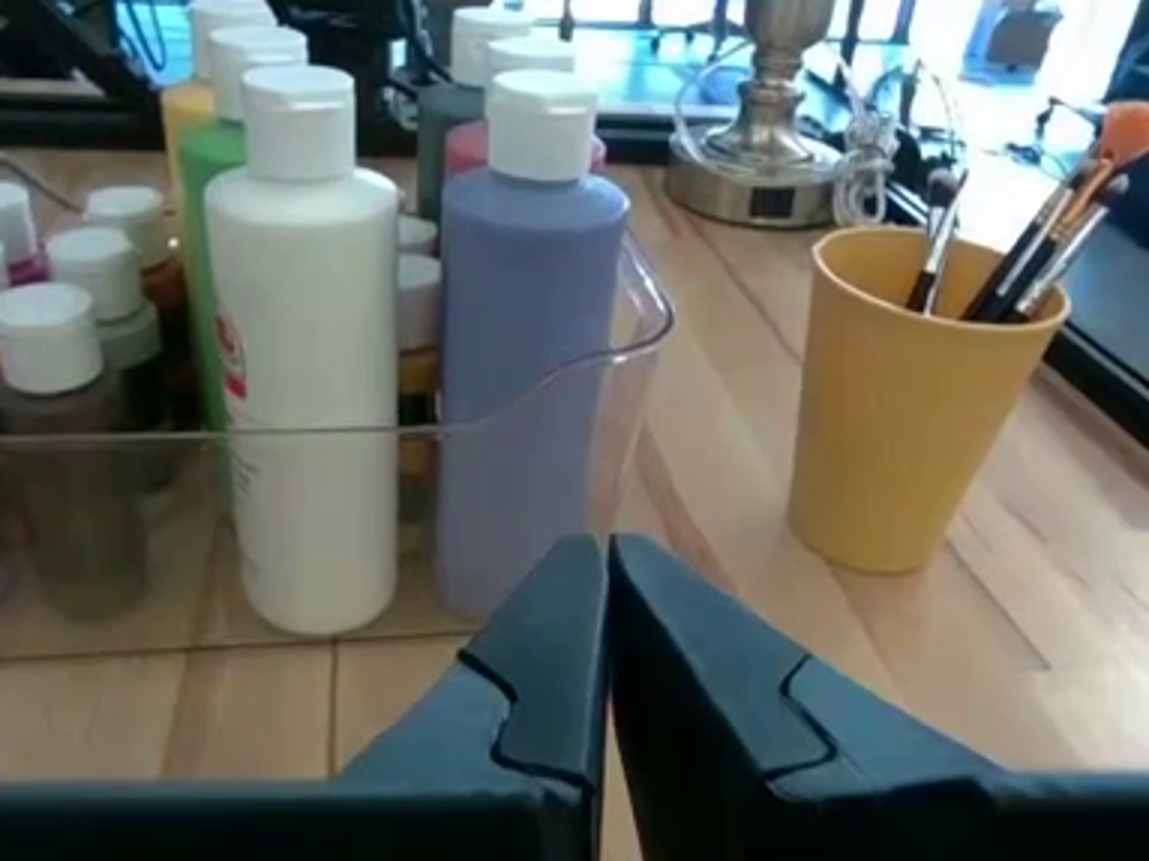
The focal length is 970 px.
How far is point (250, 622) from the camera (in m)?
0.29
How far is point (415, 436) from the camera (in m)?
0.26
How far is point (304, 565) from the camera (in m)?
0.28
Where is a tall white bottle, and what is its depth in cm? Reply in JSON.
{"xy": [301, 211], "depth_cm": 22.9}
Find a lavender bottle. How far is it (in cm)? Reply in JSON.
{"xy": [532, 214], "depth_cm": 24.2}
